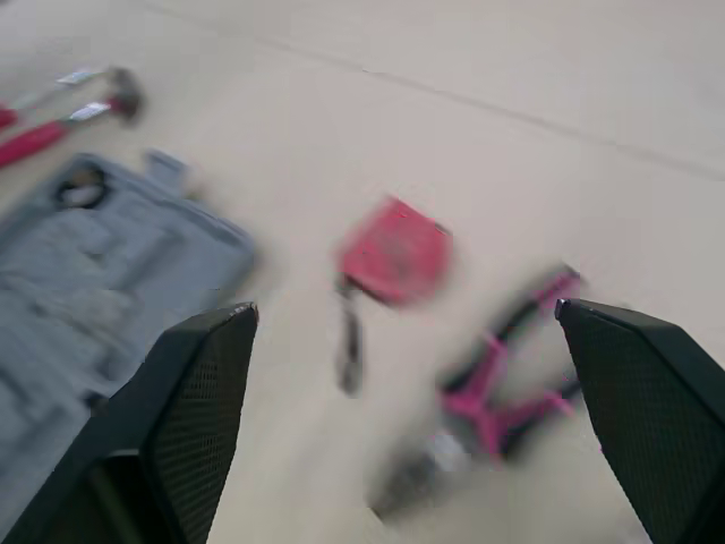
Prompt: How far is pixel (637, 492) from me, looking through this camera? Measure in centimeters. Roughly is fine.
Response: About 7 centimeters from the camera.

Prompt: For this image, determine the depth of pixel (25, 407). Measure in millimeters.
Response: About 240 millimeters from the camera.

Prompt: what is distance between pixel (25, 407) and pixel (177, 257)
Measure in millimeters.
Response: Looks like 113 millimeters.

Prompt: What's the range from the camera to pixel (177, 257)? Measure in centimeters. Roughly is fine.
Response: Estimated at 28 centimeters.

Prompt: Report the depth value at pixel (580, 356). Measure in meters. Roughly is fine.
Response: Close to 0.09 meters.

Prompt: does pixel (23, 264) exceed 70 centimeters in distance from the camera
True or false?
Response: False.

